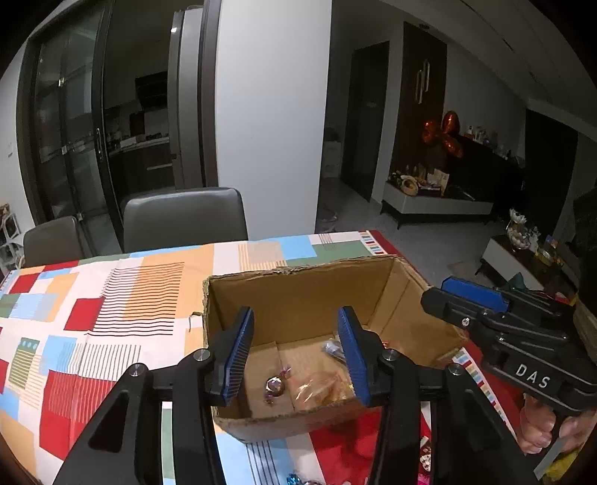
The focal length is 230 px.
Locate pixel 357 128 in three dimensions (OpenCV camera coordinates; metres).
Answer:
(0.846, -1.727, 2.741)

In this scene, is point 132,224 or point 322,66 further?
point 322,66

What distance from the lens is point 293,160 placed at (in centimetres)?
122.0

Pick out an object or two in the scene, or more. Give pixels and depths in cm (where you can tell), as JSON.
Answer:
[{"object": "patterned tablecloth", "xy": [112, 298], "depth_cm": 36.2}, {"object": "open cardboard box", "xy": [310, 294], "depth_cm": 26.9}, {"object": "purple wrapped candy", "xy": [275, 384], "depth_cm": 25.8}, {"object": "clear packet", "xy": [321, 392]}]

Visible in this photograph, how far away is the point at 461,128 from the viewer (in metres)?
2.009

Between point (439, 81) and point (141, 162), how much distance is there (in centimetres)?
389.6

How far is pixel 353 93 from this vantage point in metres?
2.588

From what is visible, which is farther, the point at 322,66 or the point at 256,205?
the point at 256,205

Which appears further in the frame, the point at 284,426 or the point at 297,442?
the point at 297,442

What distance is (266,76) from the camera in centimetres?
90.0

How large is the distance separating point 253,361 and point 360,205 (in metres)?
2.614

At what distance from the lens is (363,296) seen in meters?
0.300

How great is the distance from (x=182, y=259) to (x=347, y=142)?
10.601 ft

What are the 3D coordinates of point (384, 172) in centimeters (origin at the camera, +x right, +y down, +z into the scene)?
(99.8, -91.3, 234.7)

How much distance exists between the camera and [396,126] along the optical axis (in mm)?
1946

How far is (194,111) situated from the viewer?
0.997 metres

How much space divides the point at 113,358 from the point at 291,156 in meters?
1.215

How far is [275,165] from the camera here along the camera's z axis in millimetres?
1214
